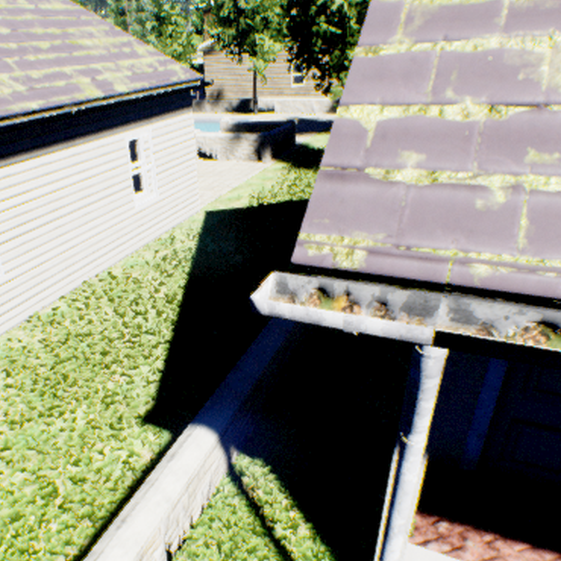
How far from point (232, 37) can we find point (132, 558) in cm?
3084

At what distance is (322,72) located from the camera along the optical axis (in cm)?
1758

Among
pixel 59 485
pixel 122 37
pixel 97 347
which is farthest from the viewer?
pixel 122 37

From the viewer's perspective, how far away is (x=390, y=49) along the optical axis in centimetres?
251

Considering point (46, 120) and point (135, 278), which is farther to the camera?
point (135, 278)

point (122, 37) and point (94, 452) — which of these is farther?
point (122, 37)

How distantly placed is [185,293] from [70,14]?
6.76 meters

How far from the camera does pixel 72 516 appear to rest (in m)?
4.65

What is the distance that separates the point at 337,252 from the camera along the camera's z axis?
2.07 metres

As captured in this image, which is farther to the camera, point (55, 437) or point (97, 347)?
point (97, 347)

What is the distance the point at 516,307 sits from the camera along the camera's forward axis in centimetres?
196

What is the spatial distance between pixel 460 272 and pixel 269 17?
31.6m

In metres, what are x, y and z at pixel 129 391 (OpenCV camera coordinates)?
(-2.20, 1.62, 6.65)

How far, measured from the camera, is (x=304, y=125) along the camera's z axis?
28158 mm

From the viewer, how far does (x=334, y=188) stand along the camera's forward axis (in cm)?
222

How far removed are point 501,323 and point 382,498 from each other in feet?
12.7

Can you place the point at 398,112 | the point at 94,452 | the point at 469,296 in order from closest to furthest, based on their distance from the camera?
the point at 469,296
the point at 398,112
the point at 94,452

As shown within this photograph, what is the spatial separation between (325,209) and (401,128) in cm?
49

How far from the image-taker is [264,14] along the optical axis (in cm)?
2924

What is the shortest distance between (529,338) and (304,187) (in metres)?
14.8

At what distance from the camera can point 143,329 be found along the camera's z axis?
8.23 metres

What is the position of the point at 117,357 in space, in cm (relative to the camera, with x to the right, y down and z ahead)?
(-262, 124, 738)

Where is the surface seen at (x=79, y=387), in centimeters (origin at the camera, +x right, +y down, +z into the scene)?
(-297, 158, 666)
